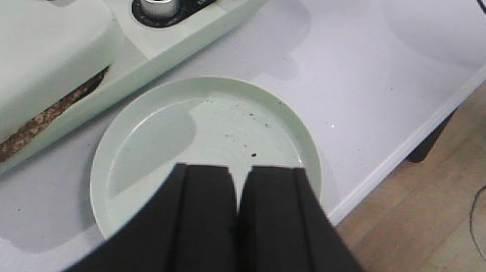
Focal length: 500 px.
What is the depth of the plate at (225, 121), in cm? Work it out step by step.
True span ≈ 18.0 cm
Opposite edges: (92, 168), (305, 127)
Span in the image = √((305 − 92)² + (168 − 127)²) = 217 px
Depth = focal length × true span / span in the image = 500 × 18.0 / 217 = 41.5 cm
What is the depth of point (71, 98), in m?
0.377
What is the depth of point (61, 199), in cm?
40.4
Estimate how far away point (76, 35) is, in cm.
35.7
